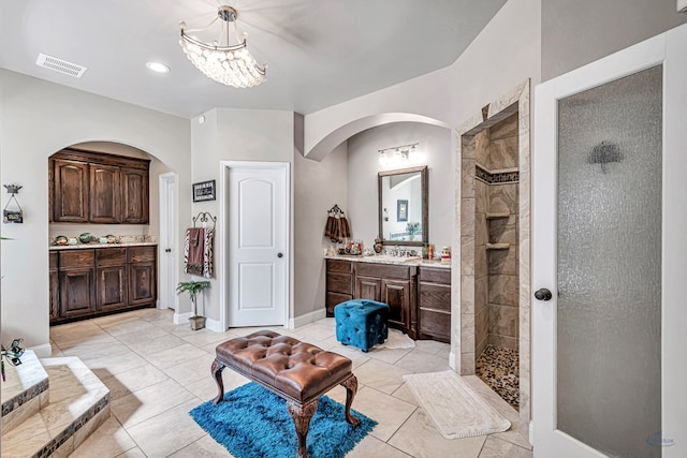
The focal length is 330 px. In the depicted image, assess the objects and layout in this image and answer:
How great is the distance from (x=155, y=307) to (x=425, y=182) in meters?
4.48

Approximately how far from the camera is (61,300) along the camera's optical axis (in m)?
4.15

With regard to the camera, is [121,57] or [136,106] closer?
[121,57]

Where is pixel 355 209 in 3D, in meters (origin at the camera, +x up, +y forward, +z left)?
(0.29, 4.94, -0.19)

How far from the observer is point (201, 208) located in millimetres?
4273

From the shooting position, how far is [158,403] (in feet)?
7.92

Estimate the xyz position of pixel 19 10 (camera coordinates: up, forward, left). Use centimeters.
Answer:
(149, 223, 221)

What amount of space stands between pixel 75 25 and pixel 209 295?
2941 mm

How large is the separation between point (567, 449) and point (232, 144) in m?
4.05

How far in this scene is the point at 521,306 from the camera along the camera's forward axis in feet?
6.68

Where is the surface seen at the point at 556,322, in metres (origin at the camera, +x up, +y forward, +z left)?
(-0.49, 1.73, -1.13)

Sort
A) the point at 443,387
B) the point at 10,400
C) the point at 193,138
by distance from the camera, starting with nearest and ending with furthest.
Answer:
the point at 10,400 < the point at 443,387 < the point at 193,138

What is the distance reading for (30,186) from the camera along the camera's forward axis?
313cm

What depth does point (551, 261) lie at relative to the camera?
5.69 feet

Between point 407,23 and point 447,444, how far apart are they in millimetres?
2864

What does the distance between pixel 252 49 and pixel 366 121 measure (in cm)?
146

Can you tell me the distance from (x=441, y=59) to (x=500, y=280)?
225 centimetres

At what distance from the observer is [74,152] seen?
436 centimetres

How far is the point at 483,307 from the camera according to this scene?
10.8ft

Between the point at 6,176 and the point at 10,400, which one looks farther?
the point at 6,176

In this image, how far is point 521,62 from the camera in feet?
6.70

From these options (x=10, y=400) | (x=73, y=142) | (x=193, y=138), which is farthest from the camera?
(x=193, y=138)

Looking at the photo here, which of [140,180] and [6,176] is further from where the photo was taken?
[140,180]
